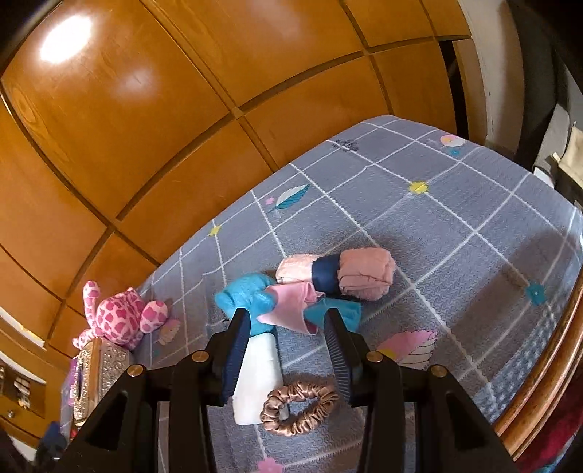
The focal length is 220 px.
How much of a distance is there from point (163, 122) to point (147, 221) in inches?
9.28

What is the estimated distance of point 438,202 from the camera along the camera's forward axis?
23.7 cm

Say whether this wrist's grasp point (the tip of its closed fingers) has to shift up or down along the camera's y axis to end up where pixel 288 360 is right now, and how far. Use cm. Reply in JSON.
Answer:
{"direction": "down", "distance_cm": 7.7}

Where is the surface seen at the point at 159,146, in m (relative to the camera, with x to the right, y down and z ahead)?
(-0.266, -0.225, 0.372)

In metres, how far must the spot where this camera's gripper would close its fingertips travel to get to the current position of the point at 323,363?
0.107

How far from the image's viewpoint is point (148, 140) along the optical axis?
355 millimetres

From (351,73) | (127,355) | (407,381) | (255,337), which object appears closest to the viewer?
(407,381)

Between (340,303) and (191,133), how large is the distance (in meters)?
0.430

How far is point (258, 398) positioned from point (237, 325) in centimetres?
13.7

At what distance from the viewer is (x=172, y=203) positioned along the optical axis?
459 mm

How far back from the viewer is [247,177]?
1.622ft

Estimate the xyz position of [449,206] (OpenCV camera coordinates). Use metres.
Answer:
(0.207, -0.061, 0.225)

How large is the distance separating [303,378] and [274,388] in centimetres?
3.1

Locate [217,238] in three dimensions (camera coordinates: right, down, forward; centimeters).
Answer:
(-13.8, -3.2, 43.1)

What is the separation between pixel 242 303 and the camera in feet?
0.725

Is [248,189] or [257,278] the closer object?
[257,278]

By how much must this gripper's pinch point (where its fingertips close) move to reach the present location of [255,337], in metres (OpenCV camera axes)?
(-0.036, 0.056, 0.107)

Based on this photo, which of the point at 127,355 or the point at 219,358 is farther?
the point at 127,355

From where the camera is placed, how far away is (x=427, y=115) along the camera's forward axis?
53.2 cm

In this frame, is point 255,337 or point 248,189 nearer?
point 255,337

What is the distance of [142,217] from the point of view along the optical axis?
1.460 ft

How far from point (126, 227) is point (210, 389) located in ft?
1.741

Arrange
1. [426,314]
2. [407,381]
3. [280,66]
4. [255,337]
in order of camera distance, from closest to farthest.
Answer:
[407,381]
[426,314]
[255,337]
[280,66]

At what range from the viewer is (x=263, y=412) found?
165mm

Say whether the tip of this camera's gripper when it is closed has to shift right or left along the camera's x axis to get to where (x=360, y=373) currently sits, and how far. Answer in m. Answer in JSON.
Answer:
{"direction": "right", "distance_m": 0.025}

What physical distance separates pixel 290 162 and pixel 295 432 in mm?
519

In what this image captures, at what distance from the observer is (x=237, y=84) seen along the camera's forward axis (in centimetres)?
35.6
